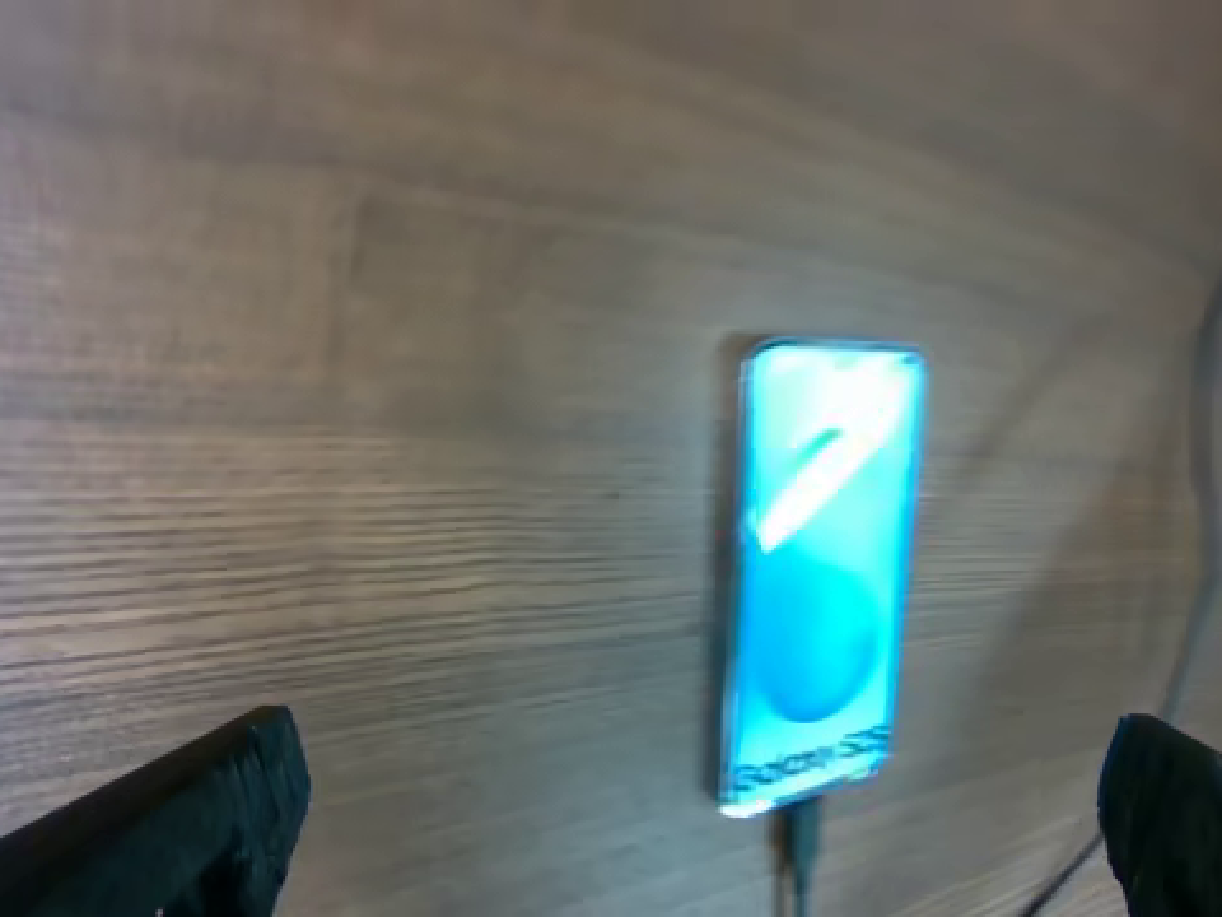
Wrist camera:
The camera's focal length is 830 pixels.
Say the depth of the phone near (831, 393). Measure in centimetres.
Its depth is about 24.7 centimetres.
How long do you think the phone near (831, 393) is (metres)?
Best guess, 0.144 metres.
